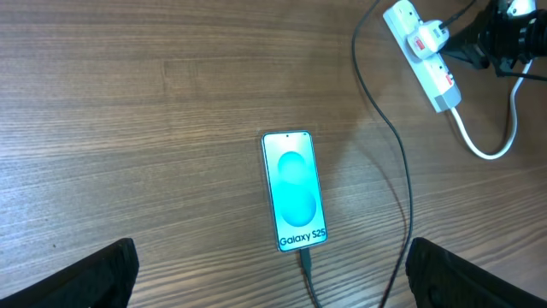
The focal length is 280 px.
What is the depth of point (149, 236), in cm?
28.2
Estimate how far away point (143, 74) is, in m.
0.31
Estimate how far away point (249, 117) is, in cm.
34.9
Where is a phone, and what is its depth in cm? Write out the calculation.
Position in the image: (287, 145)
Opposite edges: (285, 132), (303, 246)
Span in the image = √((303 − 285)² + (246 − 132)²) = 115 px
True span ≈ 14.3 cm
Depth = focal length × true span ÷ span in the image = 280 × 14.3 ÷ 115 = 34.8 cm
